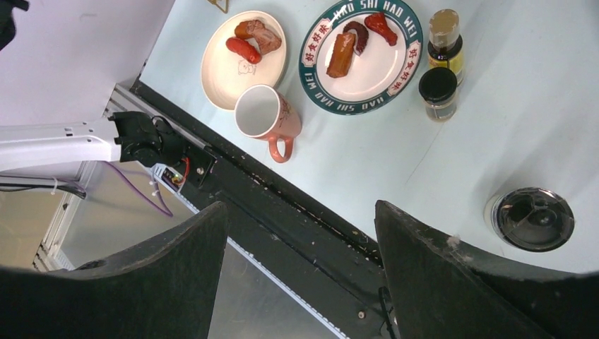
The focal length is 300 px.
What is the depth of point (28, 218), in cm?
91.2
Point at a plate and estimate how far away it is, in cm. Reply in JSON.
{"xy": [352, 94], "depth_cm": 49.1}
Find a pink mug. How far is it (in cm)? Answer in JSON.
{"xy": [280, 120], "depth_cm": 44.1}
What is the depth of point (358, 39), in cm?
47.9
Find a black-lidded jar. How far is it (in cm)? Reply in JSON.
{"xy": [437, 86], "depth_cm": 34.3}
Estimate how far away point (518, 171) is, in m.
0.388
